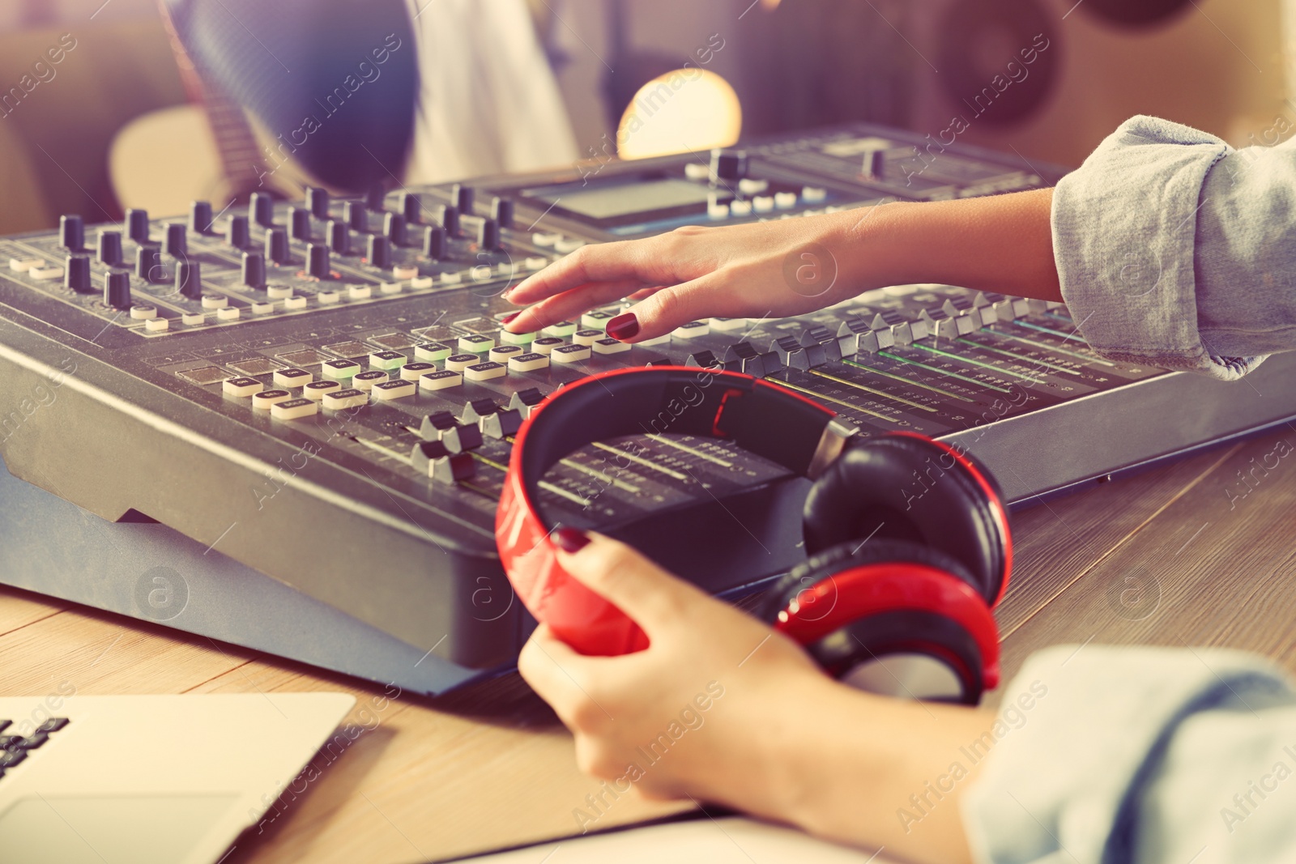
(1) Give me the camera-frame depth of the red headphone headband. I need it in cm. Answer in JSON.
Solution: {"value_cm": 64.9}
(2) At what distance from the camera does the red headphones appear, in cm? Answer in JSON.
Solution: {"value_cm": 63.1}
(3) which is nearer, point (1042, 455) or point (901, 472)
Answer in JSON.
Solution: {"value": "point (901, 472)"}
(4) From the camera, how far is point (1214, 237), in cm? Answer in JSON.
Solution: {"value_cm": 76.3}
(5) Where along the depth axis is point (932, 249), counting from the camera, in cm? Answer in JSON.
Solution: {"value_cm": 83.4}
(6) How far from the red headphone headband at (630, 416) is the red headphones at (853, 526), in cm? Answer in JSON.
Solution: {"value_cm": 9.0}
